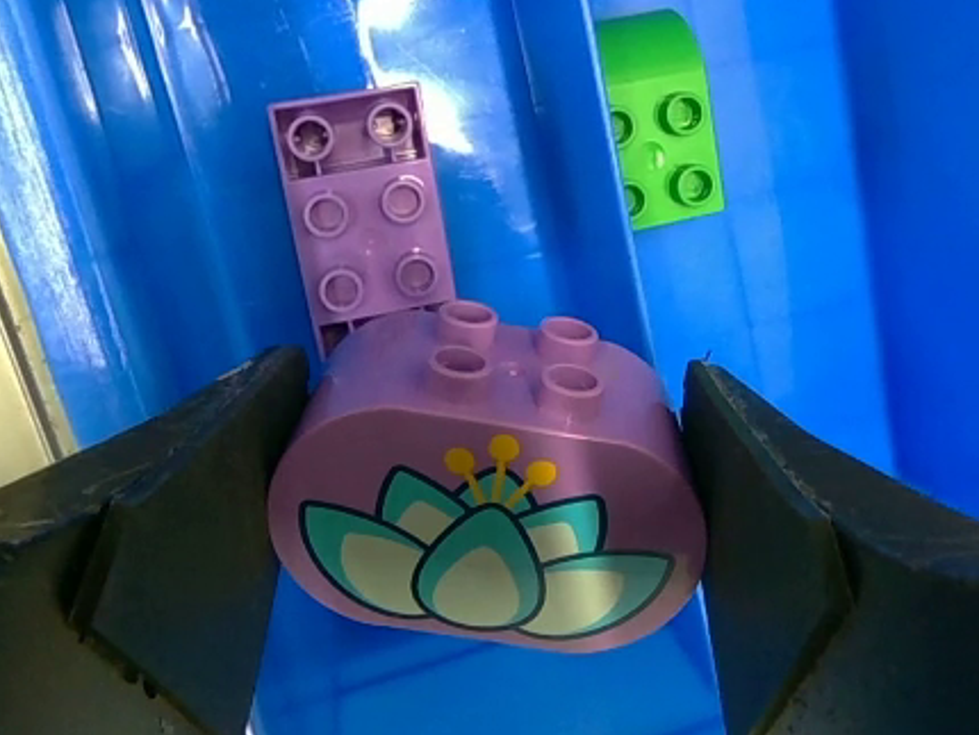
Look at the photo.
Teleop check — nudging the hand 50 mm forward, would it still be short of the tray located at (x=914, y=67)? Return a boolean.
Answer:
True
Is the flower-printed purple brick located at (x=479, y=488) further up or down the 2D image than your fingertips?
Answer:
Down
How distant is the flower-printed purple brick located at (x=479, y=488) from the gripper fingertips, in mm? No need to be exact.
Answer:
36 mm
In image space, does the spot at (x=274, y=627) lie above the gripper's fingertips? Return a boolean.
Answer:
False
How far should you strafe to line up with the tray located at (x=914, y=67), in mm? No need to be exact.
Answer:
Right by 91 mm
